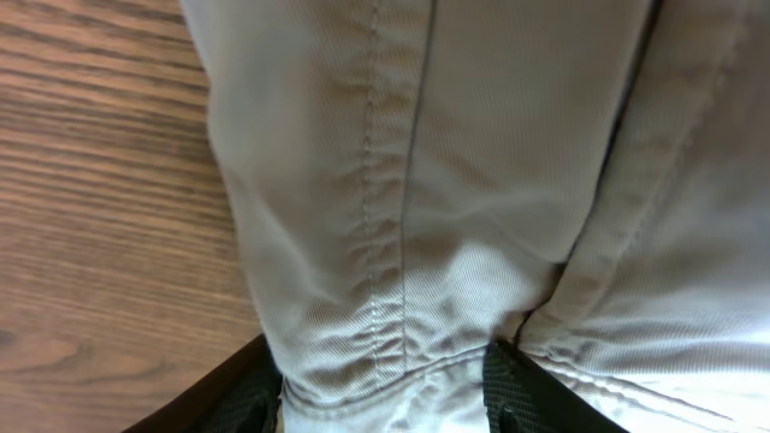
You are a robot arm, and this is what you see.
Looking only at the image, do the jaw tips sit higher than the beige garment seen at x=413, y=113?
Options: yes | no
no
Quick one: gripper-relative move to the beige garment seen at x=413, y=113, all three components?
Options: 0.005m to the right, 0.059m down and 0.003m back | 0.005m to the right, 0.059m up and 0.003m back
0.005m to the right, 0.059m up and 0.003m back
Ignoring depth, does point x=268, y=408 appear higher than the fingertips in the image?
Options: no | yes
no
